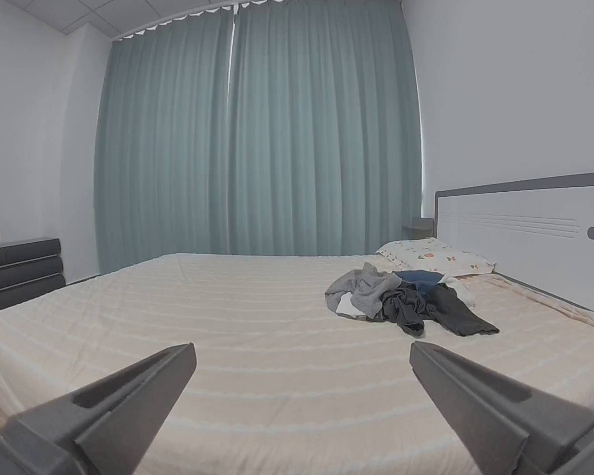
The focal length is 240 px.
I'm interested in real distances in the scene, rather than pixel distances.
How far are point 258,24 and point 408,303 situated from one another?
259.8 cm

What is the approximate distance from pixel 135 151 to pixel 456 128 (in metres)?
2.746

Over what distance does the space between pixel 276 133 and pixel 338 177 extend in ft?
2.116

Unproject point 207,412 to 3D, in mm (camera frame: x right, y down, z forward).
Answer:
(-151, 296, 330)

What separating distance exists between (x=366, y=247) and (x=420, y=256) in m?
0.861

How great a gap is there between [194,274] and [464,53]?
200.3cm

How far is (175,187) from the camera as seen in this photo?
2.015 meters

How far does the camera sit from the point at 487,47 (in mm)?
781

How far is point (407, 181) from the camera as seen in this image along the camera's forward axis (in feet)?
6.193

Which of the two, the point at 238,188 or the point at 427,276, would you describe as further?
the point at 238,188

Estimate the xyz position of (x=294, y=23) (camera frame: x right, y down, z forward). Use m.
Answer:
(-0.024, -2.003, 1.739)

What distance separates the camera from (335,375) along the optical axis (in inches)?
17.28

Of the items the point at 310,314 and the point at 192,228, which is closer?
the point at 310,314

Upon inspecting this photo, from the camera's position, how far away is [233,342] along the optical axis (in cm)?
55.9

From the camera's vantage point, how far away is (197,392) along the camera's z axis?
0.375 meters

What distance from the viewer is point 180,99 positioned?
191.4cm

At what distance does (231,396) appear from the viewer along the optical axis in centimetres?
37.6

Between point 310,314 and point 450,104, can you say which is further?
point 450,104

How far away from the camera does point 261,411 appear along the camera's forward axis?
0.344 m

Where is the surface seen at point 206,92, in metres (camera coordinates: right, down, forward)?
(-0.843, -1.336, 1.887)

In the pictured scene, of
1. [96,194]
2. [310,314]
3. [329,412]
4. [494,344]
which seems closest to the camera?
[329,412]

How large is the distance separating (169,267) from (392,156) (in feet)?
6.140

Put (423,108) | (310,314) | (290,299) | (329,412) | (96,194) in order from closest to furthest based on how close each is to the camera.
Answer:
(329,412) < (310,314) < (290,299) < (423,108) < (96,194)
